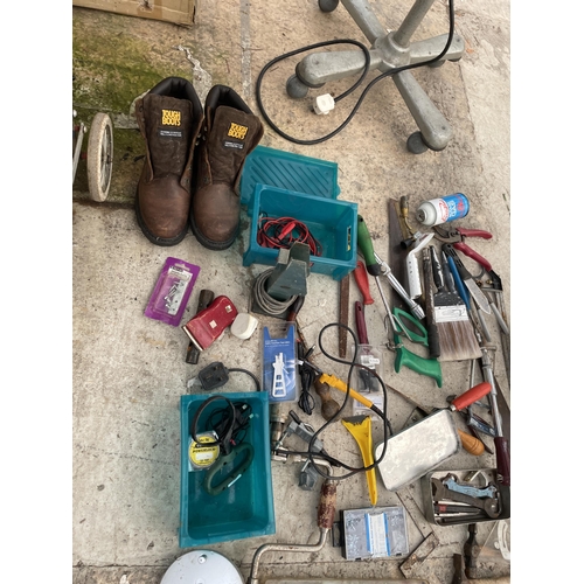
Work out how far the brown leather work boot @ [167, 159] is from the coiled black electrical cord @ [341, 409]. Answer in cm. Close to 52 cm.
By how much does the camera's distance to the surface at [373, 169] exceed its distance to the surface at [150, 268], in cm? Around 21 cm, I think.
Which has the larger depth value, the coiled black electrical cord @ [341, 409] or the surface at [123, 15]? The farther one is the surface at [123, 15].
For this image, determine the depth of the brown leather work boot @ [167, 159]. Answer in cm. That's 116 cm.
